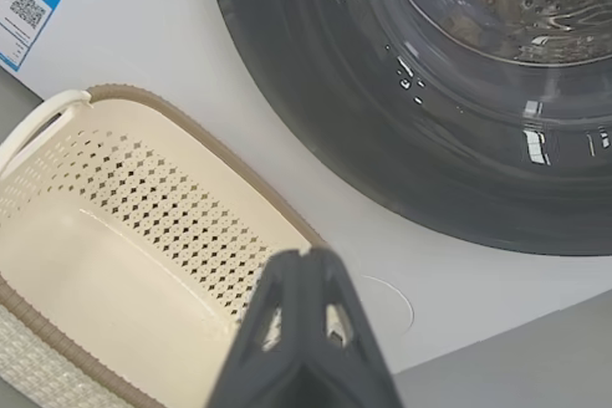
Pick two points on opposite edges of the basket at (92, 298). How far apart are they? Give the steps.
Real span ≈ 22.4 cm
Endpoints: (29, 397), (201, 128)
Span in the image = √((201 − 29)² + (397 − 128)²) = 319 px
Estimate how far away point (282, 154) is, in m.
0.516
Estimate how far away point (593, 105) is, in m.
0.444
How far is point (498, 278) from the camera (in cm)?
53.7
